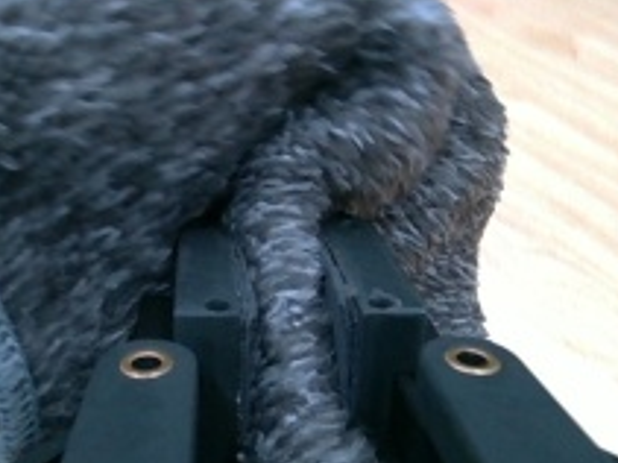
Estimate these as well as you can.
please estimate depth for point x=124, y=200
Its depth is about 84 mm.
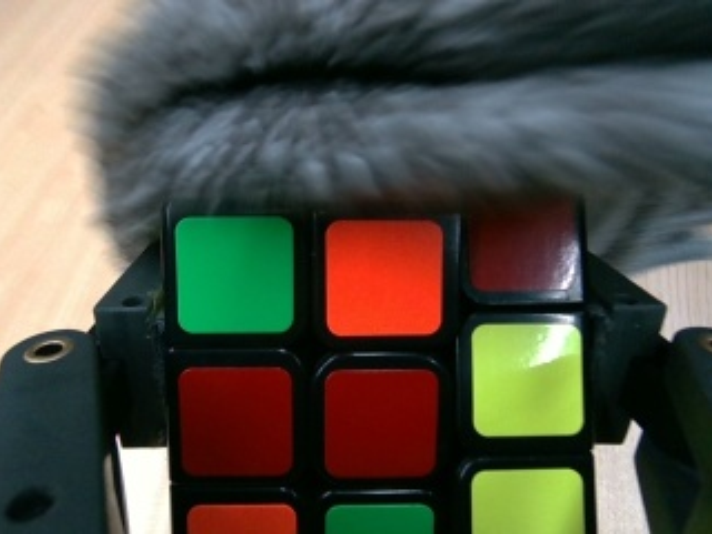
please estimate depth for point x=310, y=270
Its depth is about 74 mm.
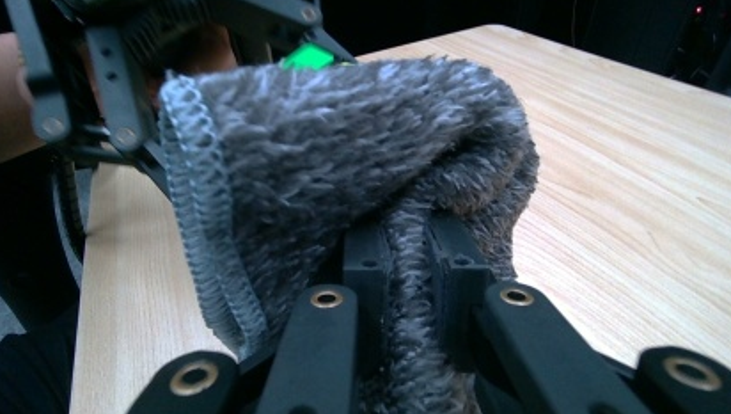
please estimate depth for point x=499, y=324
Its depth is about 63 mm.
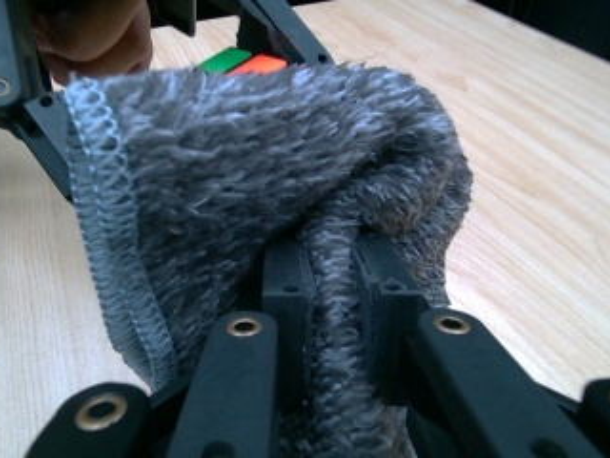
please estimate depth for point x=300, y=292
Its depth is about 74 mm.
